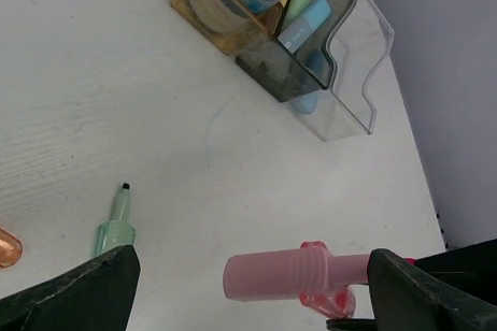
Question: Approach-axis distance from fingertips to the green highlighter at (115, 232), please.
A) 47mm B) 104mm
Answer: B) 104mm

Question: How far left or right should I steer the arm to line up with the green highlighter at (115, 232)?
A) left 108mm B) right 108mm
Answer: A) left 108mm

